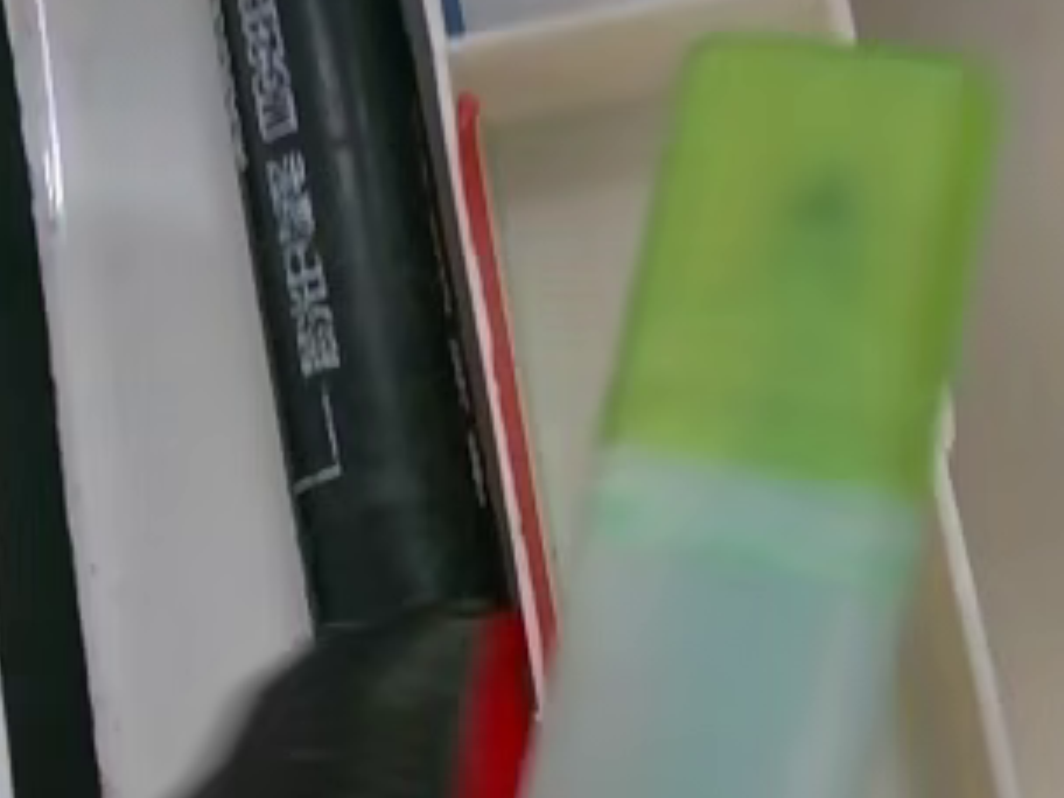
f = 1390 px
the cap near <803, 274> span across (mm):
24
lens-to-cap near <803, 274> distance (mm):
102
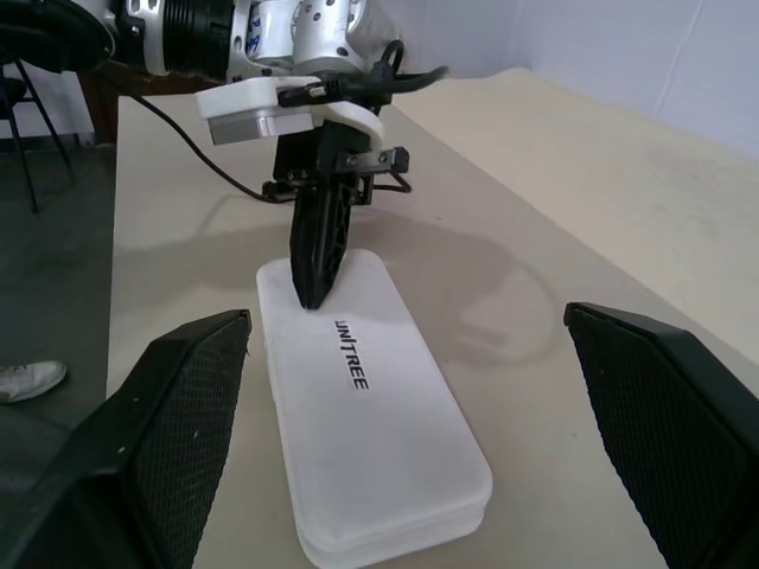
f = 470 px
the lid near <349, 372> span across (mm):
86
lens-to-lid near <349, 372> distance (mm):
245
